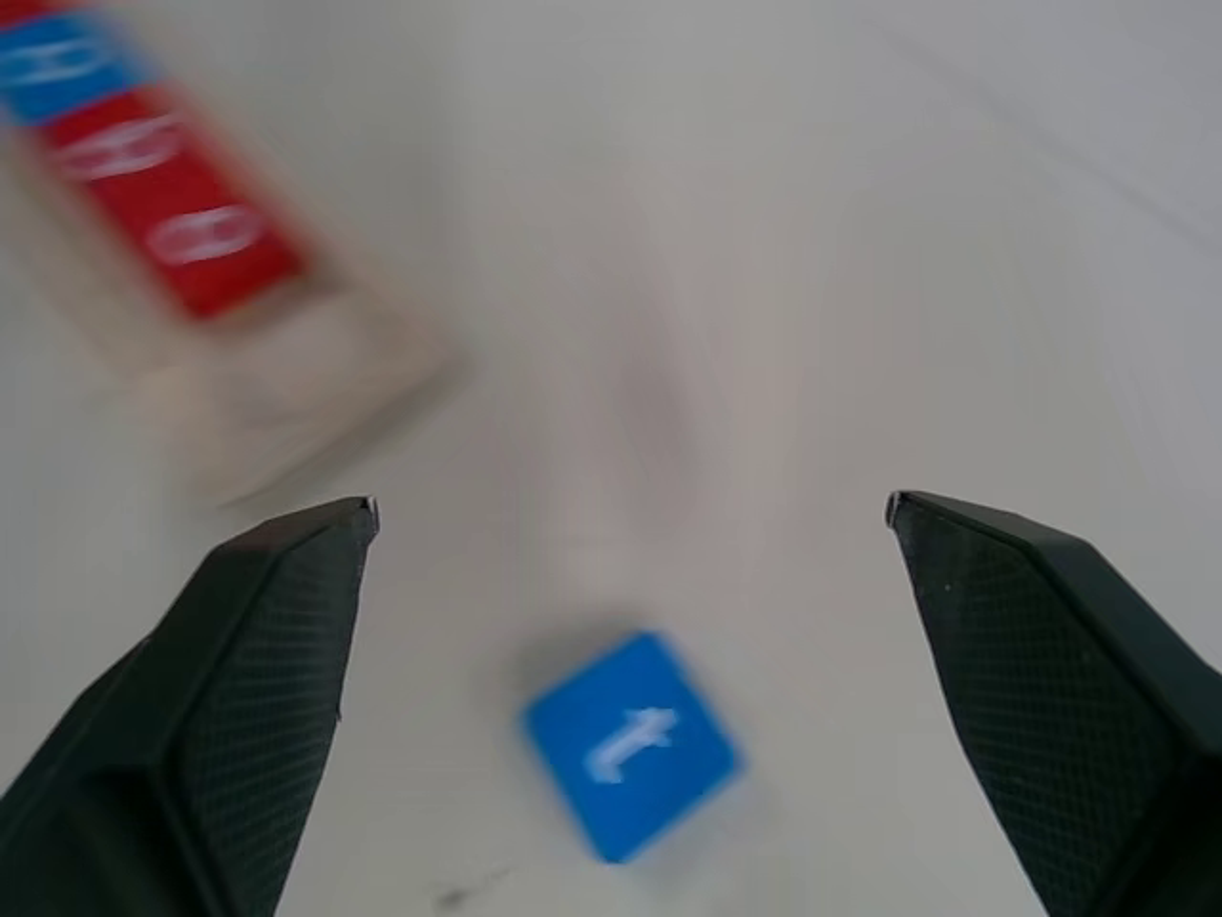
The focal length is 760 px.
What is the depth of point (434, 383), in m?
0.189
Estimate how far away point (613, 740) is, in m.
0.148
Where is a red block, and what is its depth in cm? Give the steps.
Location: (205, 239)
Opposite edges: (126, 240), (212, 161)
Span in pixels = √((212 - 126)² + (240 - 161)²) = 117 px
Real span ≈ 3.1 cm
Distance = focal length · real span / span in pixels = 760 · 3.1 / 117 = 20.1 cm
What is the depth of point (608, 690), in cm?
15.3
